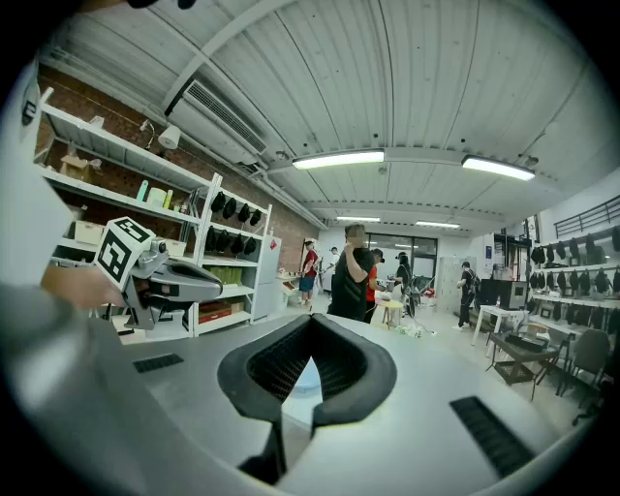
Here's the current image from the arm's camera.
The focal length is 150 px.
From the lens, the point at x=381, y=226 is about 524 centimetres away.
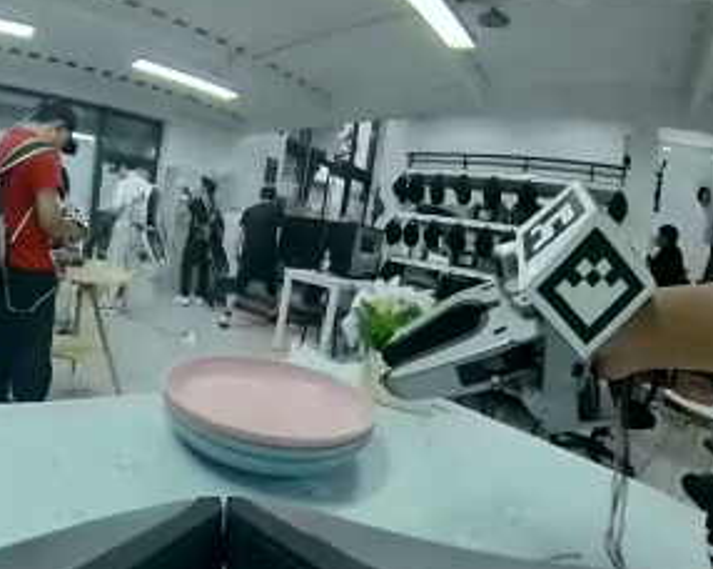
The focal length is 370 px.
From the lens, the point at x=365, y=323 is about 61 centimetres away.
